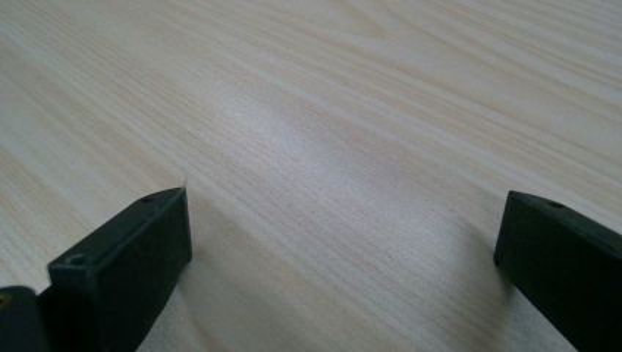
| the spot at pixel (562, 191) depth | 106 mm. |
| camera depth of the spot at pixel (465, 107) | 123 mm. |
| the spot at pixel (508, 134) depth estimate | 117 mm. |
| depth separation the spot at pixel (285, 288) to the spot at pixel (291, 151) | 21 mm. |
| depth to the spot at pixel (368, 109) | 123 mm. |
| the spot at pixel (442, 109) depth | 122 mm. |
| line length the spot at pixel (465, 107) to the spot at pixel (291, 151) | 70 mm. |
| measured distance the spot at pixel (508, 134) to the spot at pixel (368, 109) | 52 mm. |
